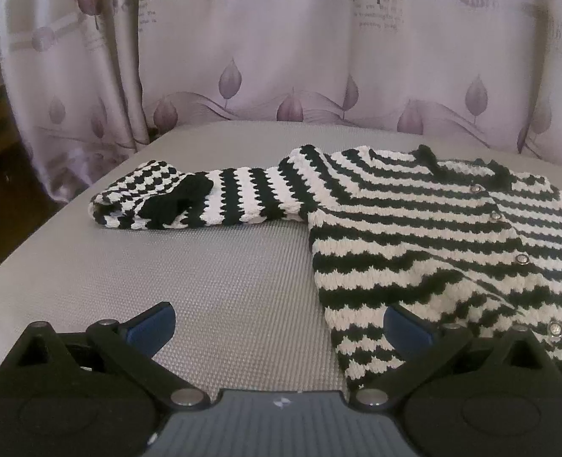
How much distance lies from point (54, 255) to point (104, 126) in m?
0.498

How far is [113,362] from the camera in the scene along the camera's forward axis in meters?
0.069

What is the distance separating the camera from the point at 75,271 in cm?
25.8

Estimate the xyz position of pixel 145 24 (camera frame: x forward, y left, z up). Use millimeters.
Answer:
(490, 273, 413)

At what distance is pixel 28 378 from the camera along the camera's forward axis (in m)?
0.051

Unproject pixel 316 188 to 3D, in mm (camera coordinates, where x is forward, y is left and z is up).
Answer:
(357, -41, 45)

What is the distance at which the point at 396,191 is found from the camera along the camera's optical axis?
1.167 ft

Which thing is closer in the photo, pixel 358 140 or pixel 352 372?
pixel 352 372

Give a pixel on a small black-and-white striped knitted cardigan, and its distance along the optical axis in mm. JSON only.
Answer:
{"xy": [433, 240], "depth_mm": 273}

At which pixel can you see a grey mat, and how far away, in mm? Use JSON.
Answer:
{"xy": [221, 270], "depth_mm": 257}

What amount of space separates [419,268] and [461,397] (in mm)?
196

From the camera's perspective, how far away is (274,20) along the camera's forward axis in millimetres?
511

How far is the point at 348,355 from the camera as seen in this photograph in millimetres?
180

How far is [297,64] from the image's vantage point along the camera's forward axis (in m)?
0.555

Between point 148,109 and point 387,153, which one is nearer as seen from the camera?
point 387,153

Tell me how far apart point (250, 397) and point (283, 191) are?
0.313m

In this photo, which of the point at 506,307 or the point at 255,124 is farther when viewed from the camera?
the point at 255,124

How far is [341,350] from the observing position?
0.604 ft

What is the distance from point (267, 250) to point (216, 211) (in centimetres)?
8.0

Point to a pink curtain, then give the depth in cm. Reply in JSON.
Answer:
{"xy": [285, 54], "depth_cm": 54.7}
